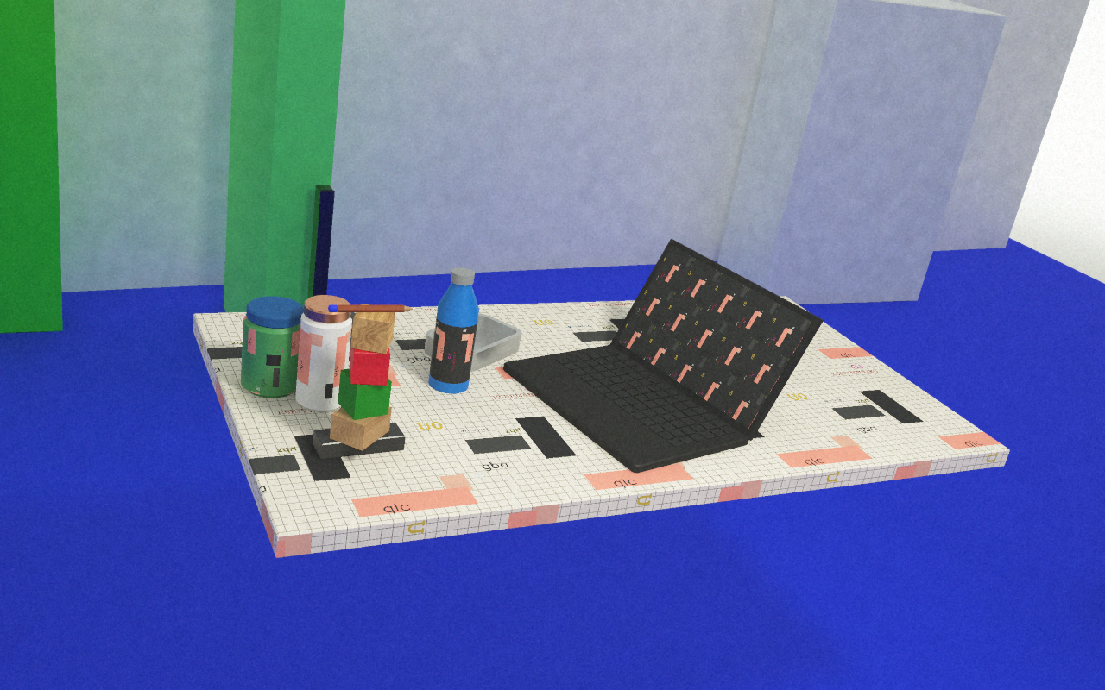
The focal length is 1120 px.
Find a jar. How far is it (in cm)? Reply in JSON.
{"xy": [322, 353], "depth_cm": 134.8}
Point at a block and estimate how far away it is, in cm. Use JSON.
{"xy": [369, 367], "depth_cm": 125.7}
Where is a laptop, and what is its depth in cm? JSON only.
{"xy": [678, 366], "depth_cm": 159.3}
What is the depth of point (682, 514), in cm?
295.4
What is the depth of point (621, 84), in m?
4.273
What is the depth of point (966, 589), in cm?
284.1
